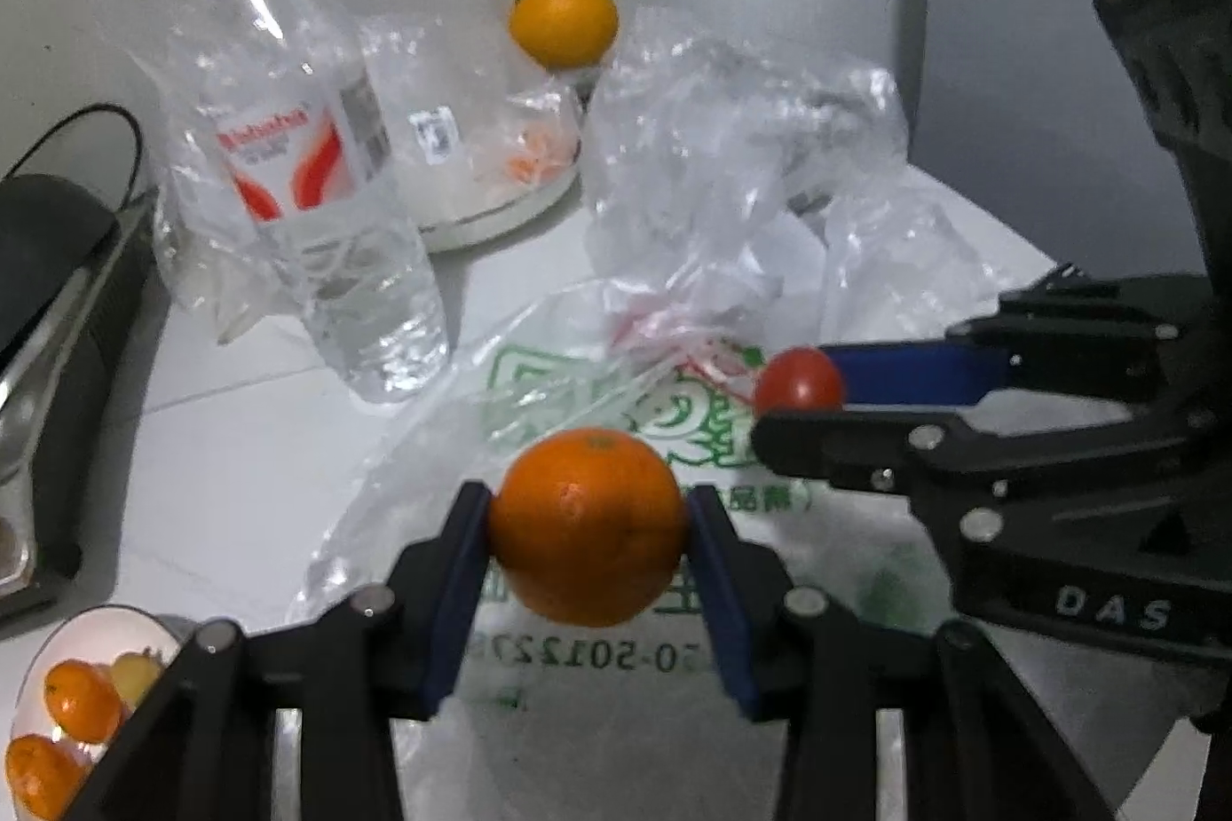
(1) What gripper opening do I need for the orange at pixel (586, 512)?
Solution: 0.039 m
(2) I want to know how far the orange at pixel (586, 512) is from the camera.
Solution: 0.099 m
